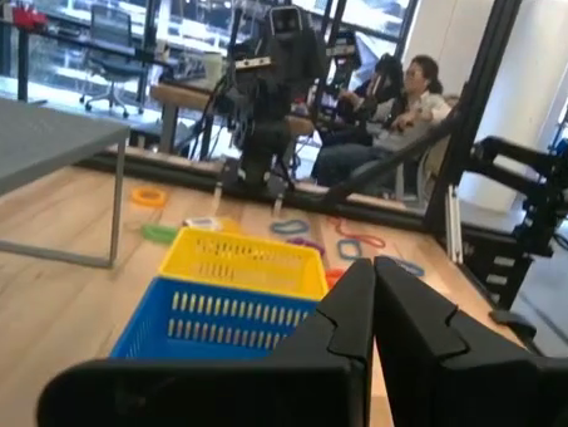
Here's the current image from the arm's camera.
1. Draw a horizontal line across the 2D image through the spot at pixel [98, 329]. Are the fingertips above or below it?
The fingertips appear above the spot at pixel [98, 329] in the 2D image.
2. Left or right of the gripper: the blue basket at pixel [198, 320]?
Left for the blue basket at pixel [198, 320].
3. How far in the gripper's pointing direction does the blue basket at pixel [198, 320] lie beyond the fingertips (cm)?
About 20.6 centimeters.
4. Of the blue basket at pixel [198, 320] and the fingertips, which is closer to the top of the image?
The fingertips are closer to the top edge than the blue basket at pixel [198, 320].
